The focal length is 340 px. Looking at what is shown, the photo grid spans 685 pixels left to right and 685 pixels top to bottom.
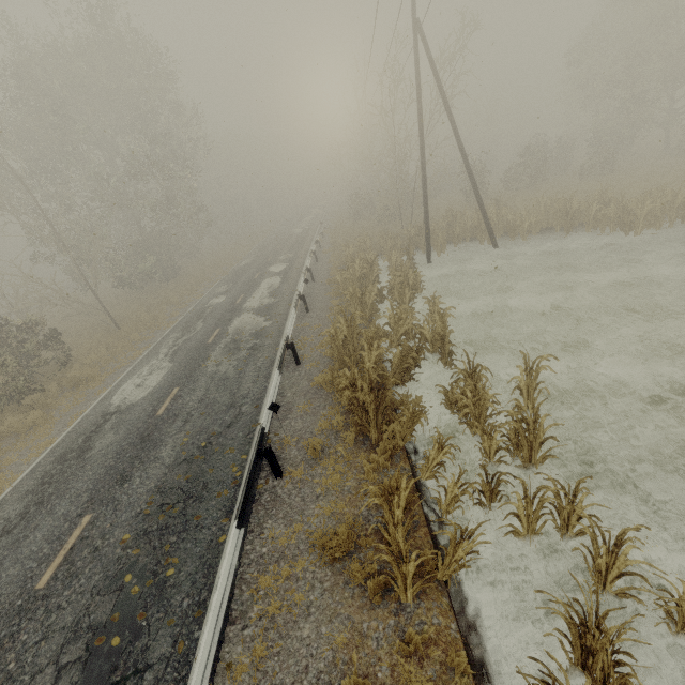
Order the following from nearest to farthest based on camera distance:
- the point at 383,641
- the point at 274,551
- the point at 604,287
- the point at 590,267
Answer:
the point at 383,641 < the point at 274,551 < the point at 604,287 < the point at 590,267

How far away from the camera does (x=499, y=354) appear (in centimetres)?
1093

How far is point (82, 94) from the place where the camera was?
82.9ft

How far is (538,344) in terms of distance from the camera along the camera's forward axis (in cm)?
1093

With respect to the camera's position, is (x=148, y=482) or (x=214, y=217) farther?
(x=214, y=217)

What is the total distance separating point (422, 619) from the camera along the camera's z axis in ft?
16.0

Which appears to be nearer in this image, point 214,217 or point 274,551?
point 274,551

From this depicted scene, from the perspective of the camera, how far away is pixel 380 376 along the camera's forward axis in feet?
34.0

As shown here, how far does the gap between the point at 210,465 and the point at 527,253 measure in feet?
58.0

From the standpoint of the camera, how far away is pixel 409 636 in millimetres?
4605

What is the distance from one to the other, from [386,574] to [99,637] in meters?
4.64

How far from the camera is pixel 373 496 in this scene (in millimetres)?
6727

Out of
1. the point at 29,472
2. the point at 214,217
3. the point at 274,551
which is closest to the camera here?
the point at 274,551

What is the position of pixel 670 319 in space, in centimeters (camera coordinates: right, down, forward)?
(997, -70, 1041)

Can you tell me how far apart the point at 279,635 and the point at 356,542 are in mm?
1713

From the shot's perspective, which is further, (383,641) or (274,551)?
(274,551)

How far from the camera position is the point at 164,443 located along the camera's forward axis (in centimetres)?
951

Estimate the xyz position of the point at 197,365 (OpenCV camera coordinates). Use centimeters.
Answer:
(-575, 91, 1358)

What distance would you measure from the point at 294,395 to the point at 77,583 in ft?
20.2

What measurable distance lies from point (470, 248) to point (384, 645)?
19953mm

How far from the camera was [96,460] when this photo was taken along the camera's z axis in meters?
9.55
